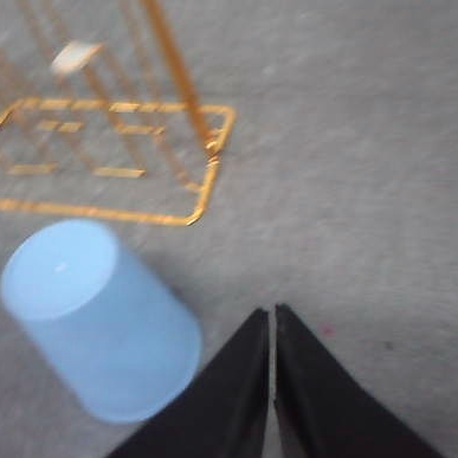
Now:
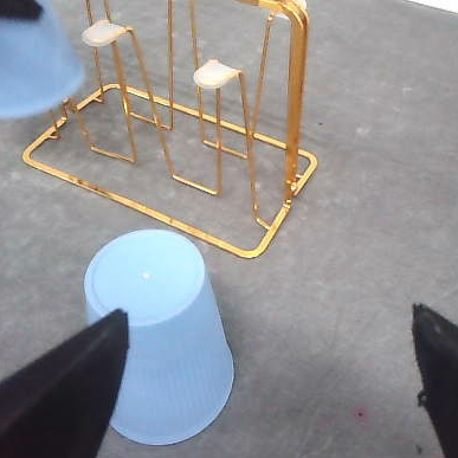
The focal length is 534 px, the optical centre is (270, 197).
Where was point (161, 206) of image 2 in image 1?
[93, 203]
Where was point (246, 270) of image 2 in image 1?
[189, 236]
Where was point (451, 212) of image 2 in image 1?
[370, 119]
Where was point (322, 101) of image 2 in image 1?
[224, 53]
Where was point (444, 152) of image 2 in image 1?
[351, 64]
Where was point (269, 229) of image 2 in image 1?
[201, 190]
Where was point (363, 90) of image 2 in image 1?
[262, 30]
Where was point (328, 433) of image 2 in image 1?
hidden
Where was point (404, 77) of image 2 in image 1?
[297, 5]
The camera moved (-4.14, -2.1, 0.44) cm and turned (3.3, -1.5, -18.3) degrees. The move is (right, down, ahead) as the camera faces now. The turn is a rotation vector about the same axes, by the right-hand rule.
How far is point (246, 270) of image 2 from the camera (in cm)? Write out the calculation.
Match in image 1: (189, 236)
Lens distortion: small
Without the rotation = (189, 236) rotated by (-3.3, 1.5, 18.3) degrees = (190, 241)
Disparity in x = 190 - 246 = -56 px
Pixels from centre = 190 - 270 = -80 px
Depth = (focal length * move right - pixels from centre * move ahead) / disparity = (534 * (-4.14) - (-80) * 0.44) / (-56) = (-2210.76 - (-35.2)) / (-56) = -2175.56 / (-56) = 38.8 cm
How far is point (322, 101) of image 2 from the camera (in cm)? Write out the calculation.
Match in image 1: (224, 53)
Lens distortion: small
Without the rotation = (224, 53) rotated by (-3.3, 1.5, 18.3) degrees = (280, 80)
Disparity in x = 280 - 322 = -42 px
Pixels from centre = 280 - 270 = 10 px
Depth = (focal length * move right - pixels from centre * move ahead) / disparity = (534 * (-4.14) - 10 * 0.44) / (-42) = (-2210.76 - 4.4) / (-42) = -2215.16 / (-42) = 52.7 cm
